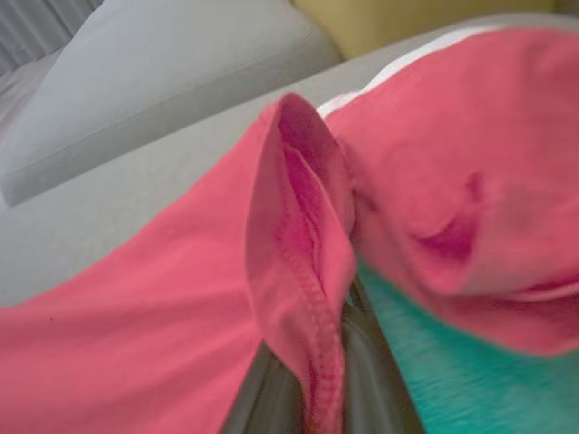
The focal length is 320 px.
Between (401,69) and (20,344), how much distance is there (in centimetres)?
21.7

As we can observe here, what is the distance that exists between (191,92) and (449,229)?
455 millimetres

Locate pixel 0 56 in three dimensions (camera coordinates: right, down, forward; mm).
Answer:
(-2503, -1395, 2978)

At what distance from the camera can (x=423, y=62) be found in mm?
150

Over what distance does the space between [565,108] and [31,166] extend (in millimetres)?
590

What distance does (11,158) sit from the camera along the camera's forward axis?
0.490 meters

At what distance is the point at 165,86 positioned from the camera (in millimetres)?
473

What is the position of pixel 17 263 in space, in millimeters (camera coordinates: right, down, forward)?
(-176, 30, 216)

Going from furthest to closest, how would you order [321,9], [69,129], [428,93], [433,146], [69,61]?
[69,61] > [321,9] > [69,129] > [428,93] > [433,146]

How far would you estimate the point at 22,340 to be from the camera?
0.144 m

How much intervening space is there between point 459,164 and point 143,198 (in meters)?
0.197

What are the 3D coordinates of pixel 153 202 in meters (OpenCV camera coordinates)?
(-0.087, -0.009, 0.216)

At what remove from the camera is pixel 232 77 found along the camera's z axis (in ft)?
1.533

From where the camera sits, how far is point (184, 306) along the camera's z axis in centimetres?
12.4

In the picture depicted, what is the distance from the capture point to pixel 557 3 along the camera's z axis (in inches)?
17.08

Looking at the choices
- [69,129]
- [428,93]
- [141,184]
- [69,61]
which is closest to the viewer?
[428,93]

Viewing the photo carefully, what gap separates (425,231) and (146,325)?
11.0 cm

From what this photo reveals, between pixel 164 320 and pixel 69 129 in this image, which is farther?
pixel 69 129

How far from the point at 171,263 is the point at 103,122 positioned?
419 mm

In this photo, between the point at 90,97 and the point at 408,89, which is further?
the point at 90,97

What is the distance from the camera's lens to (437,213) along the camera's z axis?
0.091 metres

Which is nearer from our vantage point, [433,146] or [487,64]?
[433,146]

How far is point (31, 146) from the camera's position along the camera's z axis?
0.484 m
